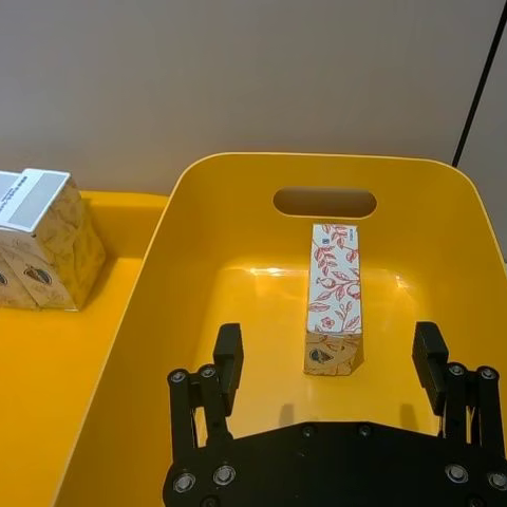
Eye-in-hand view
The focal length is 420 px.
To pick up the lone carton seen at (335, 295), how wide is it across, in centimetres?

3.6 centimetres.

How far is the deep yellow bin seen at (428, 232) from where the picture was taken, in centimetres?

33.1 centimetres.

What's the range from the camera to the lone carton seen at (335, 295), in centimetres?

28.3 centimetres.

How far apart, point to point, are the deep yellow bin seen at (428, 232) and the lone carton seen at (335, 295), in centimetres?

10.2 centimetres.

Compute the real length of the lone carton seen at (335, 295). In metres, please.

0.115 metres.

